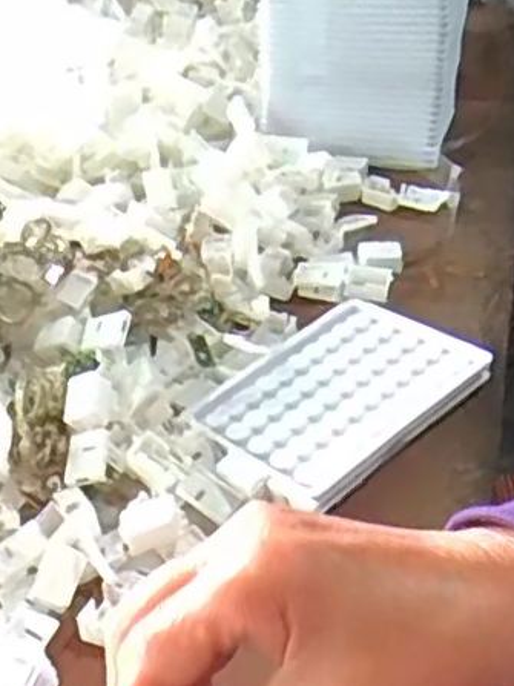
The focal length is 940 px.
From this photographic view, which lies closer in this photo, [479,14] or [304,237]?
[304,237]

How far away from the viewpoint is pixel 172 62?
0.78 metres

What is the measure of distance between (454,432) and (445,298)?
0.359ft

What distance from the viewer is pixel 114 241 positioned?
56.9cm

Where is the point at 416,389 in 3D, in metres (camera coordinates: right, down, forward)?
(0.078, 0.023, 0.460)

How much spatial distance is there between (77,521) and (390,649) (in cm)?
20.4

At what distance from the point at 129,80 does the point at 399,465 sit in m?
0.48

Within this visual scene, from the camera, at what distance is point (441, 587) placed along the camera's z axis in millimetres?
243

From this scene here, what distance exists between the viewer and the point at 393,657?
0.23 m

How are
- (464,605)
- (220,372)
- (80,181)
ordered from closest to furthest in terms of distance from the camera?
(464,605) < (220,372) < (80,181)

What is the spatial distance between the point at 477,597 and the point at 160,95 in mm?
564

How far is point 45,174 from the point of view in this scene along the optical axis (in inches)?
26.01

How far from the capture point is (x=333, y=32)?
2.090 feet

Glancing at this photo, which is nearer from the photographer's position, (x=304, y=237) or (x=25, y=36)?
(x=304, y=237)

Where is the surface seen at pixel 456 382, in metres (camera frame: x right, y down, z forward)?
(0.098, 0.020, 0.464)

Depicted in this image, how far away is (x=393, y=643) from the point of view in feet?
0.77

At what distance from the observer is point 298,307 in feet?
1.81

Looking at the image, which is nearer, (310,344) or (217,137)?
(310,344)

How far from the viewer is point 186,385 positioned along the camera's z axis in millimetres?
493

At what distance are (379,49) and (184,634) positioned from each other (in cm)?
49.3

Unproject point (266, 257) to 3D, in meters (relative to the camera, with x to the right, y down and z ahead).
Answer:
(0.005, -0.052, 0.569)

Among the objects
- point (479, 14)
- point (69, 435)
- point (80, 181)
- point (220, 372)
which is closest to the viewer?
point (69, 435)

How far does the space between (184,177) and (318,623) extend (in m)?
0.46
